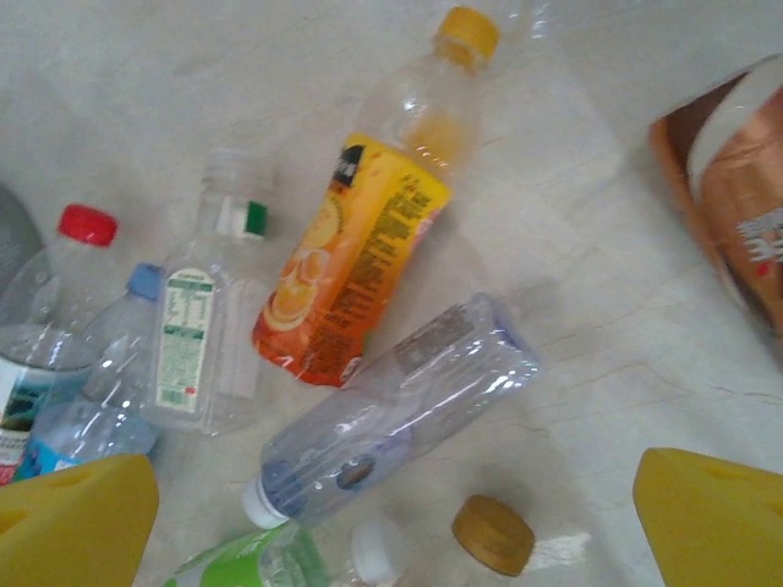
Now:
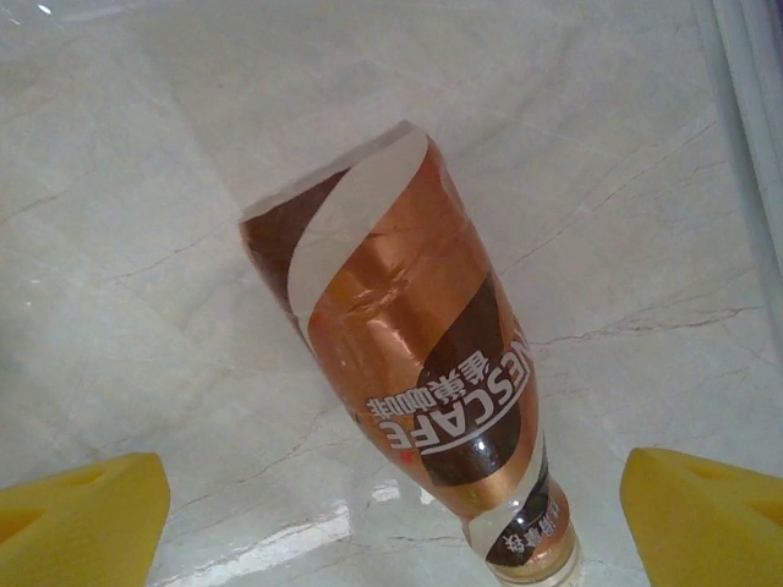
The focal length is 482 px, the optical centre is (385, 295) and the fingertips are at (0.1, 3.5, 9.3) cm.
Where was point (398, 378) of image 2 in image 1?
[771, 198]
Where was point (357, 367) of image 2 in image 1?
[735, 200]
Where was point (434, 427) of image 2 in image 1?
out of view
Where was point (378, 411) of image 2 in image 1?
[746, 231]
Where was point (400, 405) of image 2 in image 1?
[767, 222]
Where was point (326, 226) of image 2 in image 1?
[730, 105]
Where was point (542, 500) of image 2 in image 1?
out of view
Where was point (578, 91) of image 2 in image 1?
out of view
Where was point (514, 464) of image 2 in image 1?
out of view
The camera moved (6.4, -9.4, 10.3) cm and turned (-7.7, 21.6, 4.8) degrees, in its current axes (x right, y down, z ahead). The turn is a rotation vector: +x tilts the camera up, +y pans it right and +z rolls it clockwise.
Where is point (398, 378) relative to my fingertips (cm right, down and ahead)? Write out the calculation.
Match in image 1: (771, 198)
Lens distortion: small
With the camera's turn undone = (771, 198) rotated by (7.7, -21.6, -4.8) degrees = (531, 132)
Shift in y = 132 − 378 = -246 px
Pixels from centre = 132 − 295 = -163 px
Depth = (focal length × move down − pixels from centre × move ahead) / shift = (482 × (-9.4) − (-163) × 10.3) / (-246) = (-4530.8 − (-1678.9)) / (-246) = -2851.9 / (-246) = 11.6 cm
Right of the camera = (x − centre x) × depth / focal length = (398 − 385) × 11.6 / 482 = 0.3 cm
Down from the camera = (y − centre y) × depth / focal length = (378 − 295) × 11.6 / 482 = 2.0 cm
Offset = (right, down, depth) − fingertips = (0.3, 2.0, 11.6) − (0.1, 3.5, 9.3) = (0.2, -1.5, 2.3) cm
Between the fingers? no
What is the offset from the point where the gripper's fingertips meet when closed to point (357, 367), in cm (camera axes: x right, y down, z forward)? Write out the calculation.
Match in image 1: (735, 200)
Lens distortion: small
With the camera's turn undone = (735, 200) rotated by (7.7, -21.6, -4.8) degrees = (506, 133)
Shift in y = 133 − 367 = -234 px
Pixels from centre = 133 − 295 = -162 px
Depth = (focal length × move down − pixels from centre × move ahead) / shift = (482 × (-9.4) − (-162) × 10.3) / (-234) = (-4530.8 − (-1668.6)) / (-234) = -2862.2 / (-234) = 12.2 cm
Right of the camera = (x − centre x) × depth / focal length = (357 − 385) × 12.2 / 482 = -0.7 cm
Down from the camera = (y − centre y) × depth / focal length = (367 − 295) × 12.2 / 482 = 1.8 cm
Offset = (right, down, depth) − fingertips = (-0.7, 1.8, 12.2) − (0.1, 3.5, 9.3) = (-0.8, -1.7, 2.9) cm
Between the fingers? no
